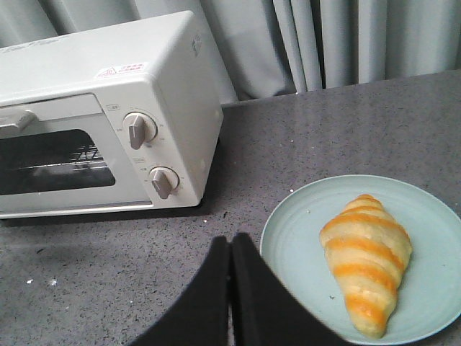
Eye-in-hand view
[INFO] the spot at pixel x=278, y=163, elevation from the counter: 0.0 cm
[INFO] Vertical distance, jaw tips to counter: 23.2 cm
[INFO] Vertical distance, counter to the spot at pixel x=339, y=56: 5.2 cm
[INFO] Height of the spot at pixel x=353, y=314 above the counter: 2.2 cm
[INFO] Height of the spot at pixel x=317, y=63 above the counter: 4.5 cm
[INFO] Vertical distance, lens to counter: 32.8 cm
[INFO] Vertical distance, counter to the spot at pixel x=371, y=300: 3.0 cm
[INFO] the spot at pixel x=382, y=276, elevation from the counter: 3.7 cm
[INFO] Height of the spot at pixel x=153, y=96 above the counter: 18.3 cm
